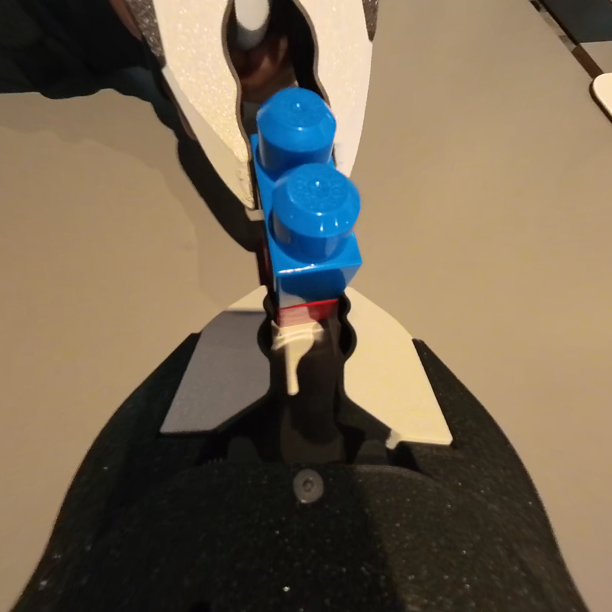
The depth of pixel (362,325) is 9.6 cm.
From the lens, pixel (596,447) is about 15.0 cm away.
As far as I can tell, pixel (332,190) is 7.3 cm from the camera.
The z-distance from the camera to pixel (520,240) is 19.2 cm.
Pixel (121,151) lies at roughly 18.7 cm from the camera.
